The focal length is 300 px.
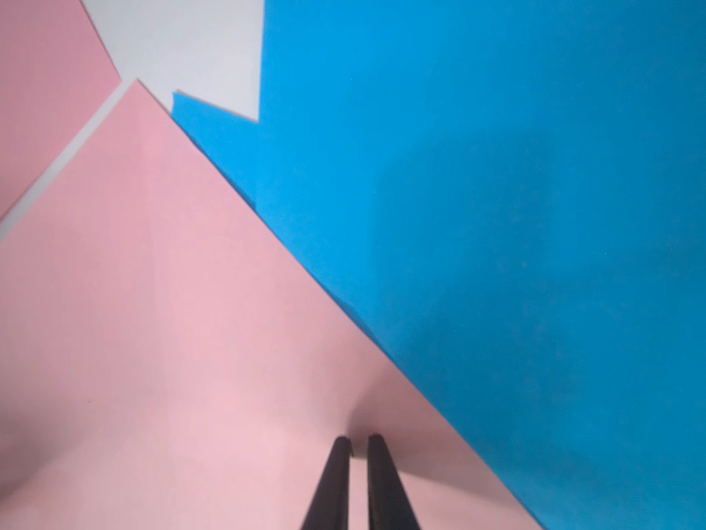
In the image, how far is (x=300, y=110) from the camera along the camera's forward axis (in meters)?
0.099

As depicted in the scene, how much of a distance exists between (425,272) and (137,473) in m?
0.150

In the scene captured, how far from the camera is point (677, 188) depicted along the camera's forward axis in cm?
7.4

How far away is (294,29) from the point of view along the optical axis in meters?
0.097

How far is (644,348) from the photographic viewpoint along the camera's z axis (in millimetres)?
80

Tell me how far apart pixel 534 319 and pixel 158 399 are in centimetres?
14.4

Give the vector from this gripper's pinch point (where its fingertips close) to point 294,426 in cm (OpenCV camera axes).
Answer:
(-2.5, 0.4, 1.9)

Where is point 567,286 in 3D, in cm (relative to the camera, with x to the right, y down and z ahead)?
(6.1, 0.6, 8.3)

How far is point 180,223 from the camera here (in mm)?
113

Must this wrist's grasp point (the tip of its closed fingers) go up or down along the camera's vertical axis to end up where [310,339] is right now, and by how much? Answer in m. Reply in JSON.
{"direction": "up", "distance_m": 0.029}

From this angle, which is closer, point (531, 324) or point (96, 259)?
point (531, 324)

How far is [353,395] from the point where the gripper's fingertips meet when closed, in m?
0.016

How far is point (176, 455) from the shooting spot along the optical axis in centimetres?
12.3

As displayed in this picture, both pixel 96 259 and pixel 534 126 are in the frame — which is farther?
pixel 96 259

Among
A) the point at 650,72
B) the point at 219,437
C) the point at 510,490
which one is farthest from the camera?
the point at 219,437

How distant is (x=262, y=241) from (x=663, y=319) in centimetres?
12.1

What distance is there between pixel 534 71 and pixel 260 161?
0.280 ft

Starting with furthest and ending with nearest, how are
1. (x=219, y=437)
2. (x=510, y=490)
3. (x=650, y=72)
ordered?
(x=219, y=437) > (x=510, y=490) > (x=650, y=72)

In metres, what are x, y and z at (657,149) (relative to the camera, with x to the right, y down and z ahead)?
(0.077, -0.027, 0.074)

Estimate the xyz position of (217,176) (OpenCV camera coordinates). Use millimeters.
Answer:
(-49, -29, 108)

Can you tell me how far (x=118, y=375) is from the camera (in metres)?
0.128

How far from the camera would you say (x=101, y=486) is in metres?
0.137

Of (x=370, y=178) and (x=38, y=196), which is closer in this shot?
(x=370, y=178)

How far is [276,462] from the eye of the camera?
0.115 metres

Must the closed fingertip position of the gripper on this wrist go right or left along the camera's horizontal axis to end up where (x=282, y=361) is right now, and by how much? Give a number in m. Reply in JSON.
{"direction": "left", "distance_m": 0.029}

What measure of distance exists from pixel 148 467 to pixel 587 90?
201 millimetres

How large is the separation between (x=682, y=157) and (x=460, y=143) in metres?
0.053
